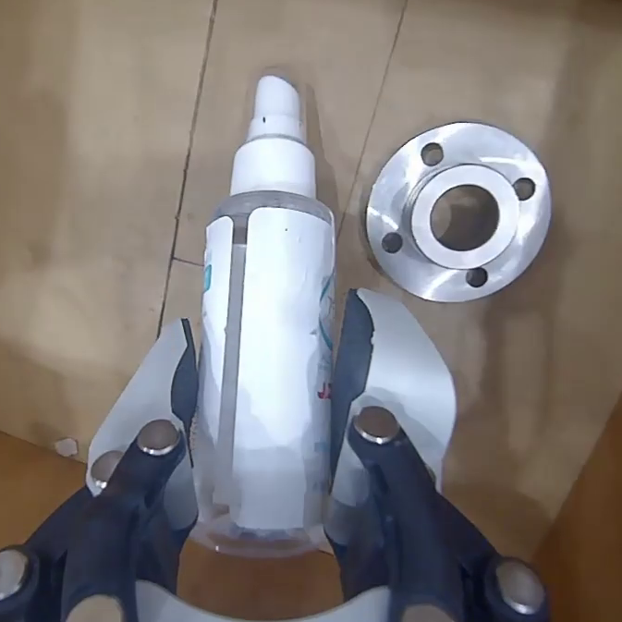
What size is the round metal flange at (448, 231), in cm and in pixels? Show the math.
Physical size ≈ 5.7 cm
Edge pixels: (415, 294), (503, 130)
Apparent size = sqrt((503 - 415)^2 + (294 - 130)^2) = 186 px
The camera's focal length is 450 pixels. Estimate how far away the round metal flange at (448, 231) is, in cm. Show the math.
Depth = focal length * physical size / apparent size = 450 * 5.7 / 186 = 13.8 cm
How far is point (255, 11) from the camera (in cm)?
14.5
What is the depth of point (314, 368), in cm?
10.9
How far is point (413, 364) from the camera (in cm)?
9.9
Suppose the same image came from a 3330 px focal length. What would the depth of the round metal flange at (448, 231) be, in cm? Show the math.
Depth = focal length * physical size / apparent size = 3330 * 5.7 / 186 = 102.0 cm
